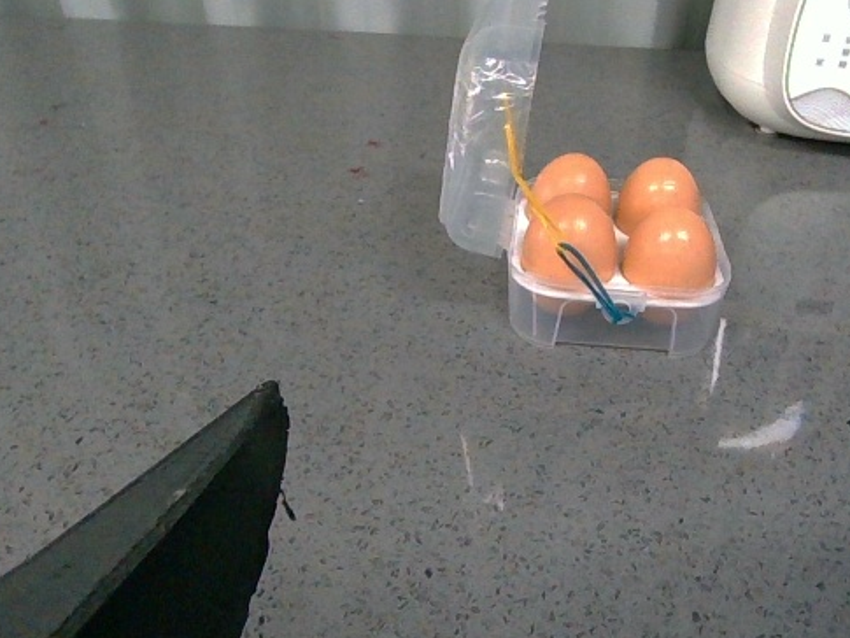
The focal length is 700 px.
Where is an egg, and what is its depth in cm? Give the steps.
Position in the image: (659, 184)
Edges: (617, 203), (694, 179)
Size in pixels = sqrt((694 - 617)^2 + (203 - 179)^2) = 81 px
Actual size ≈ 3.9 cm
Depth = focal length * actual size / size in pixels = 700 * 3.9 / 81 = 33.7 cm
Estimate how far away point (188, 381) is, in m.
0.283
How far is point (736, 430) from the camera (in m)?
0.276
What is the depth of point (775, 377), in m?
0.305
